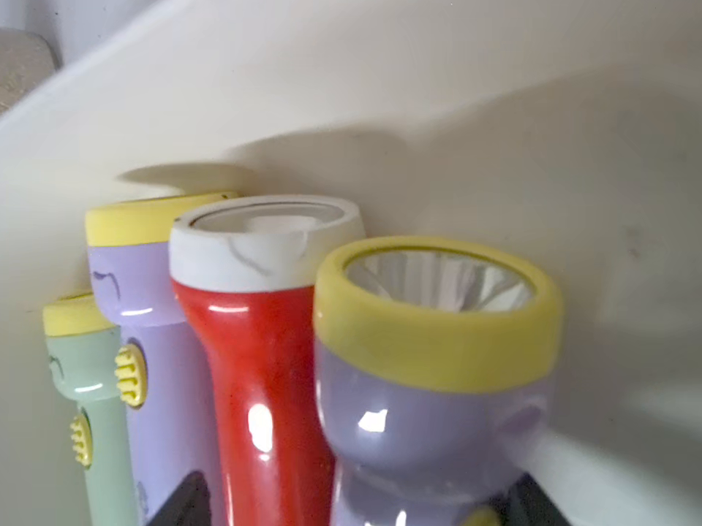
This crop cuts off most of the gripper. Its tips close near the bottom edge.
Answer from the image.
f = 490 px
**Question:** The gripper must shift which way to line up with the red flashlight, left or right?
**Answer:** Left, as far as I can tell.

